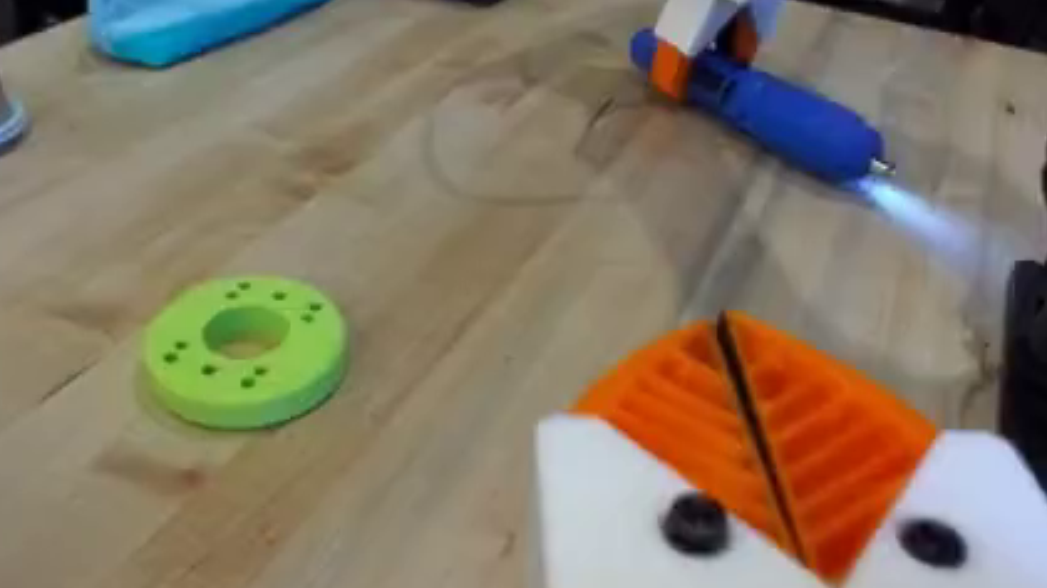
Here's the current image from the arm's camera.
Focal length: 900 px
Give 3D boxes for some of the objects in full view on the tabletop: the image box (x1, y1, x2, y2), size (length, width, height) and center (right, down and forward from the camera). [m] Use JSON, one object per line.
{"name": "lime green ring", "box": [141, 275, 347, 429], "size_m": [0.086, 0.081, 0.021], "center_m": [-0.123, 0.029, 0.401]}

